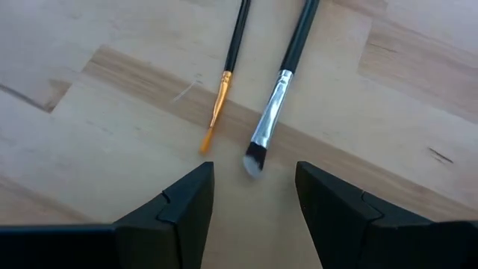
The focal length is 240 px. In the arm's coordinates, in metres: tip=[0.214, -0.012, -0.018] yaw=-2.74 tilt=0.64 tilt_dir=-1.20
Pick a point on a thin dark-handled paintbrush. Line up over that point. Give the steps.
Thin dark-handled paintbrush: pixel (255, 158)
Where the gripper would land: (260, 174)
Error right in the picture ≈ -0.004 m
Error up in the picture ≈ 0.007 m
Picture right, in the arm's axes = (cos(yaw), sin(yaw)) = (cos(-2.74), sin(-2.74)) = (-0.920, -0.391)
Picture up, in the arm's axes = (-sin(yaw), cos(yaw)) = (0.391, -0.920)
Move = error right × picture right + error up × picture up = -0.004 × (-0.920, -0.391) + 0.007 × (0.391, -0.920) = (0.006, -0.005) m
Target = tip + move = (0.214, -0.012) + (0.006, -0.005) = (0.220, -0.017) m
Distance to move = √(0.006² + (-0.005)²) = 0.008 m
Lined up already (within 0.02 m)? 0.008 < 0.02, so yes
